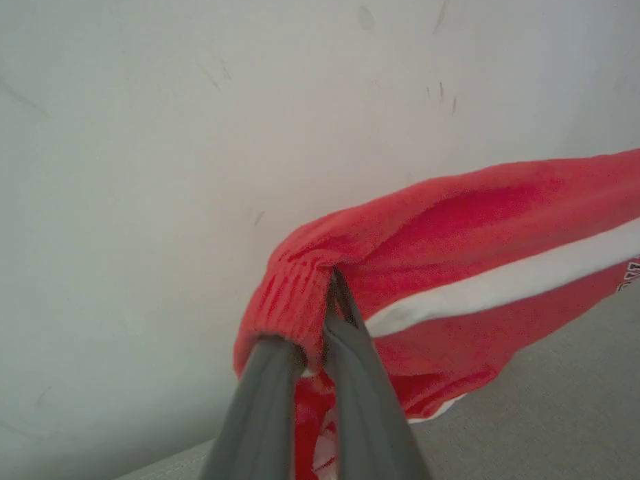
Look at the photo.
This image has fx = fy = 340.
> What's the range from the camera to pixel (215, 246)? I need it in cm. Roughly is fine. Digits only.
29
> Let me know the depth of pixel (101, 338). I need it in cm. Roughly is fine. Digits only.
30
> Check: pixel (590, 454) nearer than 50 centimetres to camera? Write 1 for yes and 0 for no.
1
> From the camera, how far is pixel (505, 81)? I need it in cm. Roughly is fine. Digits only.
33
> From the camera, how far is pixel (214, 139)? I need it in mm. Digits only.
247
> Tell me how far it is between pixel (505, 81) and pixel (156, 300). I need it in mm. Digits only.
390
